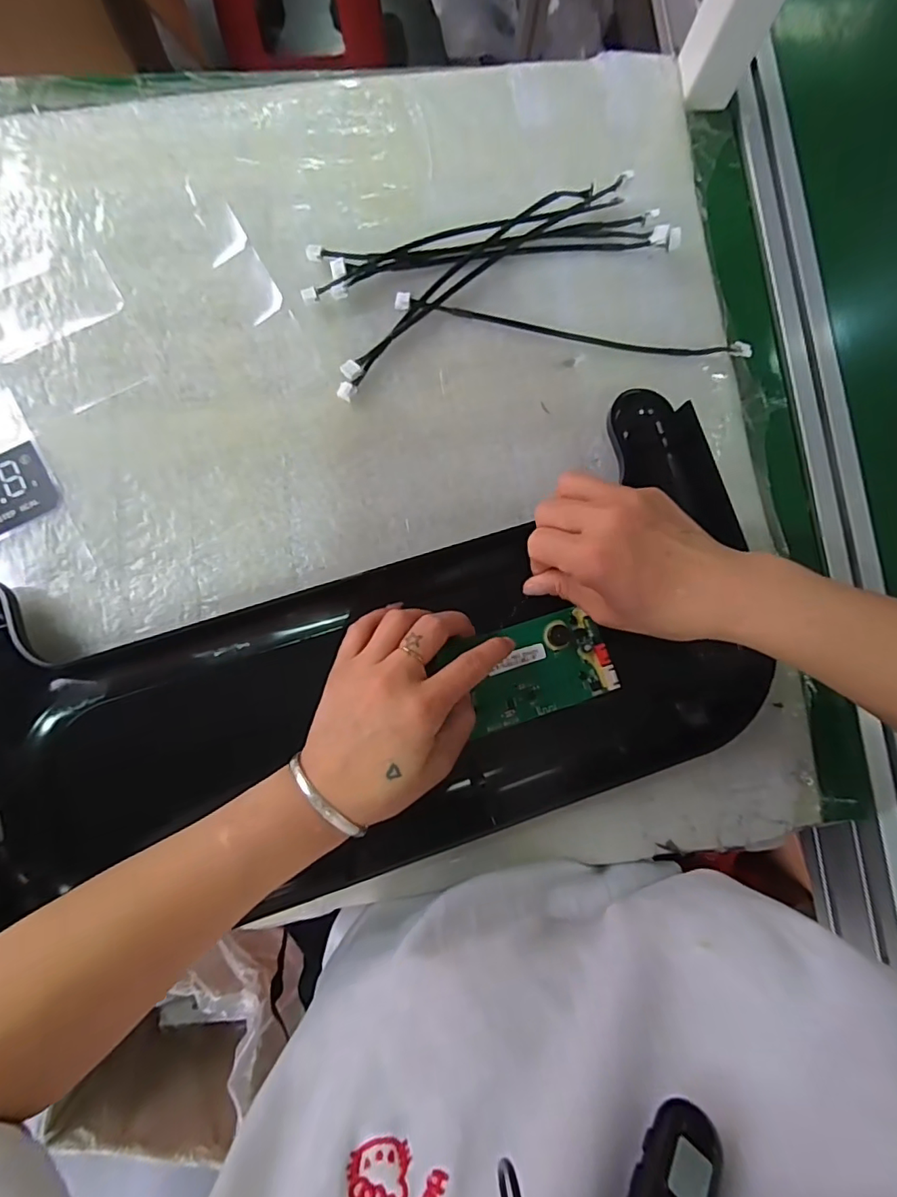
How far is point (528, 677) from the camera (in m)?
0.334
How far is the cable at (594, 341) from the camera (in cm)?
38.0
